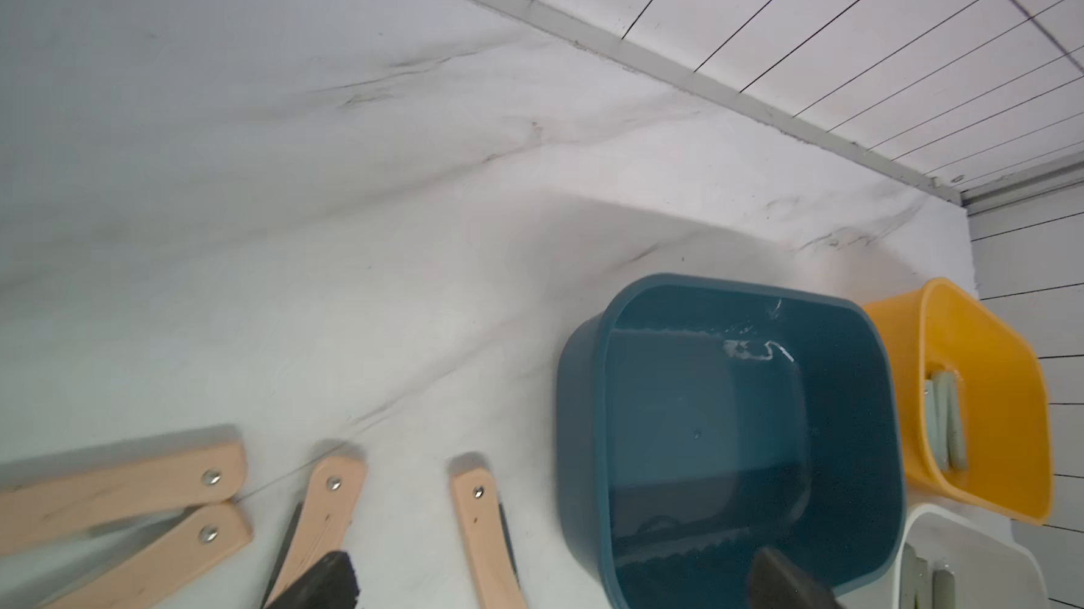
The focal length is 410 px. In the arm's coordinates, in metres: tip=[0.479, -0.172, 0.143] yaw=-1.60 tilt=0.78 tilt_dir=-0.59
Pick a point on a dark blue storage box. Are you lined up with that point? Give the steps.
Dark blue storage box: pixel (730, 421)
Where the gripper would land if it went straight down: (425, 484)
Gap right in the picture: about 0.218 m
Gap up in the picture: about 0.026 m
Picture right, in the arm's axes = (cos(yaw), sin(yaw)) = (cos(-1.60), sin(-1.60)) = (-0.029, -1.000)
Picture up, in the arm's axes = (-sin(yaw), cos(yaw)) = (1.000, -0.029)
Move = gap right * picture right + gap up * picture up = 0.218 * (-0.029, -1.000) + 0.026 * (1.000, -0.029) = (0.020, -0.219) m
New position = tip + move = (0.479, -0.172) + (0.020, -0.219) = (0.499, -0.391) m
Distance to move = sqrt(0.020^2 + (-0.219)^2) = 0.220 m
Lined up (within 0.02 m)? 0.220 >= 0.02, so no
